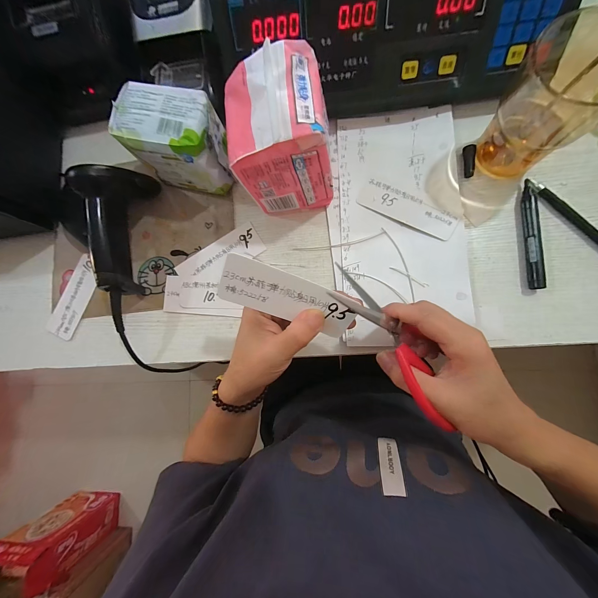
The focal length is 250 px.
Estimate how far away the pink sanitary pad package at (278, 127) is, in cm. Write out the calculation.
Edges: (266, 39), (278, 213)
Physical size across the line of sight: about 18.0 cm
Size in pixels = sqrt((278 - 266)^2 + (213 - 39)^2) = 174 px
Distance = focal length * physical size / size in pixels = 250 * 18.0 / 174 = 25.9 cm
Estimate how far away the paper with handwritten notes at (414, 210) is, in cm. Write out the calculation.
Edges: (361, 188), (455, 229)
Physical size across the line of sight: about 11.8 cm
Size in pixels = sqrt((455 - 361)^2 + (229 - 188)^2) = 103 px
Distance = focal length * physical size / size in pixels = 250 * 11.8 / 103 = 28.6 cm
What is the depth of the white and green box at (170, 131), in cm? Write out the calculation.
Edges: (108, 131), (225, 131)
Physical size across the line of sight: about 13.5 cm
Size in pixels = 225 - 108 = 117 px
Distance = focal length * physical size / size in pixels = 250 * 13.5 / 117 = 28.8 cm
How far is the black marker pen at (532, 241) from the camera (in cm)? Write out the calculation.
Edges: (526, 178), (537, 290)
Physical size across the line of sight: about 11.9 cm
Size in pixels = sqrt((537 - 526)^2 + (290 - 178)^2) = 113 px
Distance = focal length * physical size / size in pixels = 250 * 11.9 / 113 = 26.3 cm
